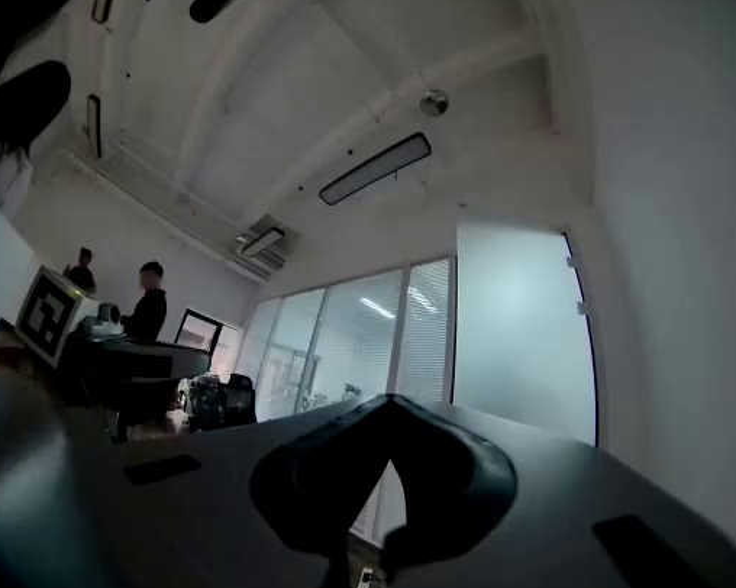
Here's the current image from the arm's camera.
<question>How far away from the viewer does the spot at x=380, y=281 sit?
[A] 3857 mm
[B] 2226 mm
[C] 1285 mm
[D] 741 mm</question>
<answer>[B] 2226 mm</answer>
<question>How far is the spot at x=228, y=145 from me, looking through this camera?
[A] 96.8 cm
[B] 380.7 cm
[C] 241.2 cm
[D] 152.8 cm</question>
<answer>[C] 241.2 cm</answer>
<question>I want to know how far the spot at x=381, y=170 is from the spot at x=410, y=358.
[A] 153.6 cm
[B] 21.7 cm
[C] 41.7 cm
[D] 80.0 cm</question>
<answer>[A] 153.6 cm</answer>
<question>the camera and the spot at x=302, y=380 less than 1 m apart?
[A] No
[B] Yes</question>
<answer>[A] No</answer>
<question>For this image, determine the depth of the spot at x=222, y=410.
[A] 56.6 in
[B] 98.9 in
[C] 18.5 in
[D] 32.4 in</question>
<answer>[B] 98.9 in</answer>
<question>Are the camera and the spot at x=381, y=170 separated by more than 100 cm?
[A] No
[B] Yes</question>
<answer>[B] Yes</answer>
